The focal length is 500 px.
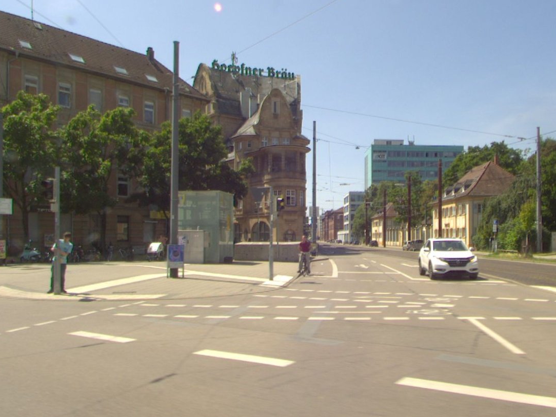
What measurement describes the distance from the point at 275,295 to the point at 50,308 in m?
6.04

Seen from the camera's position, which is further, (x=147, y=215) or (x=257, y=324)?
(x=147, y=215)

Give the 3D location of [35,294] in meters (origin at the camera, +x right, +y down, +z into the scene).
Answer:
(-6.96, 2.41, 15.15)

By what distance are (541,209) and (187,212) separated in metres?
39.0

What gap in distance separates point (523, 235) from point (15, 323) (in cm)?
5179

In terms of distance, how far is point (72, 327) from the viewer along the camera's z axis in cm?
927

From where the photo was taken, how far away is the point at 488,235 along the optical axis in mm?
58090

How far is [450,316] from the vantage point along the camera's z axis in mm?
9544

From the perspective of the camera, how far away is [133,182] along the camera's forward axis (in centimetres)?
4857

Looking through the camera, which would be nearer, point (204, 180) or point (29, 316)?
point (29, 316)

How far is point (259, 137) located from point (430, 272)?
158 ft

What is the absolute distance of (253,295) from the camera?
49.8ft

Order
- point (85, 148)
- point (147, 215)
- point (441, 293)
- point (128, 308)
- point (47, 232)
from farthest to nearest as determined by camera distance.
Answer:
point (147, 215)
point (47, 232)
point (85, 148)
point (441, 293)
point (128, 308)

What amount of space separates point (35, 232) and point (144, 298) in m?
32.7

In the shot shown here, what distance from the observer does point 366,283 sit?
18.5 meters

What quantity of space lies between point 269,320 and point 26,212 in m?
30.7

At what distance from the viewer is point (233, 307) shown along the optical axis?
1201 centimetres

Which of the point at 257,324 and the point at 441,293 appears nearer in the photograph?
the point at 257,324

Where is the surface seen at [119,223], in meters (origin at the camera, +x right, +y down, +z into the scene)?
(-14.42, 1.36, 47.75)

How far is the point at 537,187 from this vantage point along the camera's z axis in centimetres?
5069

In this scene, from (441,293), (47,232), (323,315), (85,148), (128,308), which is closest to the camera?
(323,315)

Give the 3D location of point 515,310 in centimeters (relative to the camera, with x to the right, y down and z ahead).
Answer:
(504, 208, 1019)

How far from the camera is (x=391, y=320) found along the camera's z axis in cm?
923
